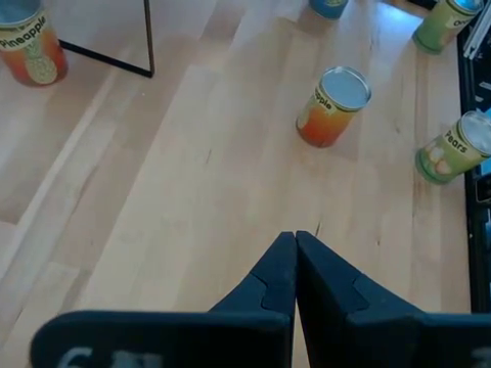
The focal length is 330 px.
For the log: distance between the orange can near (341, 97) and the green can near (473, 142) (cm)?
I get 18.7 centimeters.
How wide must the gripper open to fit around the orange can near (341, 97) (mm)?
Just about 59 millimeters.
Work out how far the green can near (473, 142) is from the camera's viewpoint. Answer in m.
0.428 meters.
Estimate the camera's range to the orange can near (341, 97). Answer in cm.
40.6 centimeters.
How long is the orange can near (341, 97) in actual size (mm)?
It comes to about 112 millimeters.
